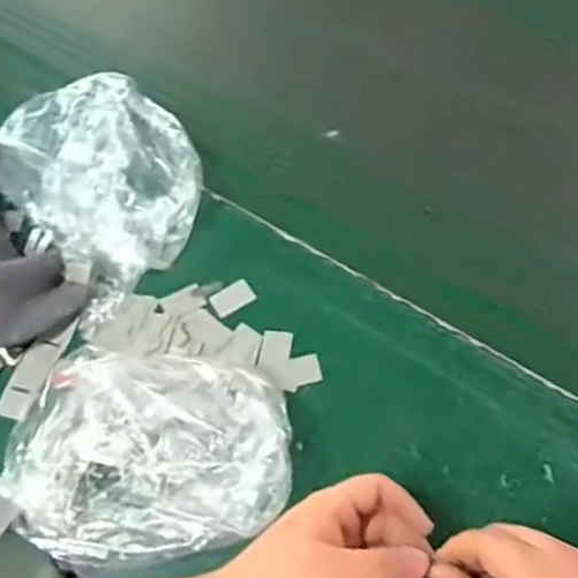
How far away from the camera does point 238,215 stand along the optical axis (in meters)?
0.63

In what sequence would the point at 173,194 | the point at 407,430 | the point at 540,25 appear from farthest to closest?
the point at 540,25 → the point at 173,194 → the point at 407,430

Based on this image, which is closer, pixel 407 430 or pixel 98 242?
pixel 407 430

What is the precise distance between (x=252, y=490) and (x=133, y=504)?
0.09 m

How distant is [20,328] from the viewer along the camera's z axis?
0.56 metres

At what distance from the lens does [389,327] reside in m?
0.55

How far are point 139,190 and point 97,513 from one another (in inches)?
9.34

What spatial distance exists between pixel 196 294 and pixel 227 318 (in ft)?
0.11

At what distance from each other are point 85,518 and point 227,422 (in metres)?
0.11

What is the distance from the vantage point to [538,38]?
1.18 meters

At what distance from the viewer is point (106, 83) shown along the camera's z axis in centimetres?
62.6

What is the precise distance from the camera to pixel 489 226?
1338mm

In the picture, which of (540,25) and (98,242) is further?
(540,25)

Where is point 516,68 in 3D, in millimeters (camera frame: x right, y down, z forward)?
(408, -395, 1219)

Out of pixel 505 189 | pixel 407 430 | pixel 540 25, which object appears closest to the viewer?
pixel 407 430

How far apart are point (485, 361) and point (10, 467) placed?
1.109 feet

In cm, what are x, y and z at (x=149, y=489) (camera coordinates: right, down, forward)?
(-9.2, 13.6, 50.0)

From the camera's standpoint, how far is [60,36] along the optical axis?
1.11 metres

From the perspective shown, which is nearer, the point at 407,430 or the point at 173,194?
the point at 407,430

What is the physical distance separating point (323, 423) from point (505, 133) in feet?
3.04

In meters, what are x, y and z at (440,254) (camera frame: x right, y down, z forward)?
(0.305, -0.070, 1.388)

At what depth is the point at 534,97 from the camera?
1222 millimetres

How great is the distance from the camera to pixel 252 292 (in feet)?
1.90
